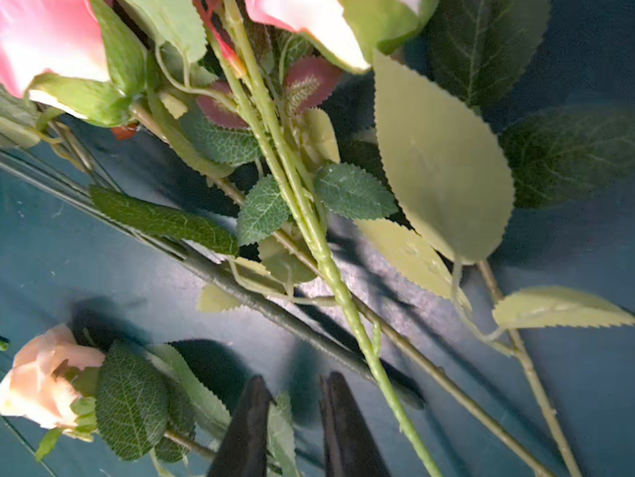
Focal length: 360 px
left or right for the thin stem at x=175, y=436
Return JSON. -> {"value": "left"}
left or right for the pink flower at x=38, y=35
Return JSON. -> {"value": "left"}
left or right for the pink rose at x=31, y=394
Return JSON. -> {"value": "left"}
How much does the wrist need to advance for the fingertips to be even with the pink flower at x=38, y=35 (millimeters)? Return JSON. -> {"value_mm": 77}
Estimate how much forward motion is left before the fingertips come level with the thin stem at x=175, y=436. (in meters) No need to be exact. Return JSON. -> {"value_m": 0.06}
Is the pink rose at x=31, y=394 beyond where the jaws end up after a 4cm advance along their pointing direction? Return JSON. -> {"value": true}
